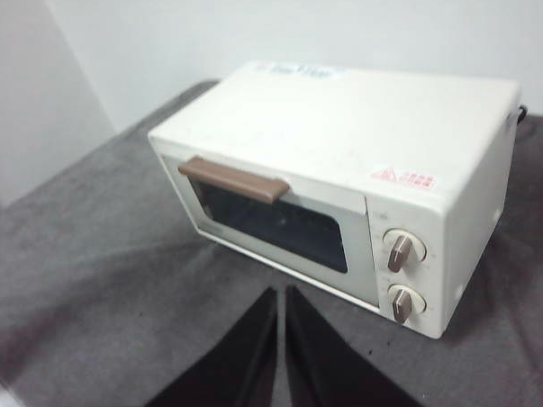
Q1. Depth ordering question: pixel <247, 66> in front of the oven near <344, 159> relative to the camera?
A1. No

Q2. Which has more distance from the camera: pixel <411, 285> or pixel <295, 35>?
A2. Pixel <295, 35>

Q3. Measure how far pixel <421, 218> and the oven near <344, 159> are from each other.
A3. 8.9cm

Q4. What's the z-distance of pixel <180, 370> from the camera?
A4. 47.4cm

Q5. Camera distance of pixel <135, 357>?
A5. 50.0cm

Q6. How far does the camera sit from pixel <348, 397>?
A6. 6.8cm

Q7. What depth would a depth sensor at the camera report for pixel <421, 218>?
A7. 30.7cm

